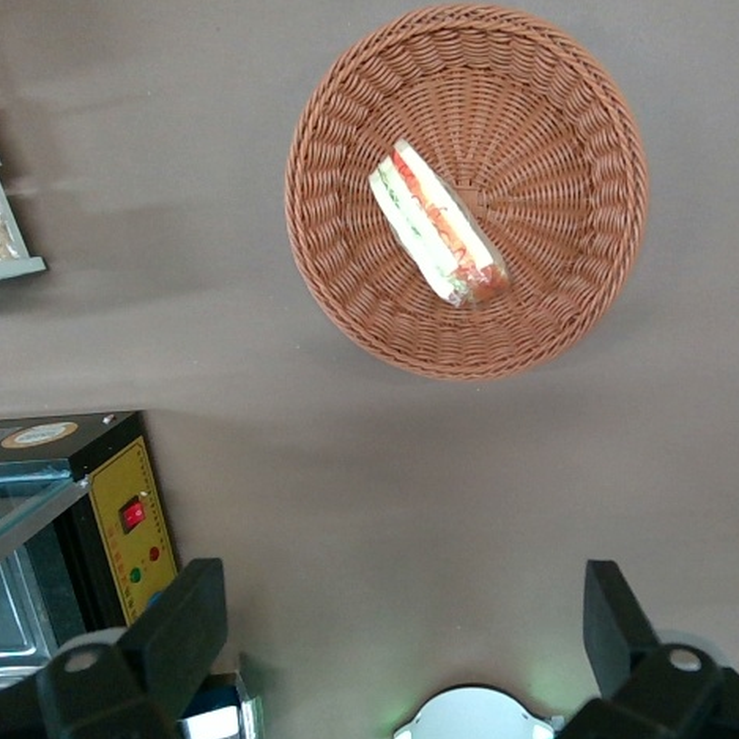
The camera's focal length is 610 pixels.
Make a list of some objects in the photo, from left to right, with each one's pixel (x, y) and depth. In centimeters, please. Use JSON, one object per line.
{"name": "plastic-wrapped bread", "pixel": [454, 256], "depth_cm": 44.1}
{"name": "round wicker basket", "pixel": [531, 131], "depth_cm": 51.3}

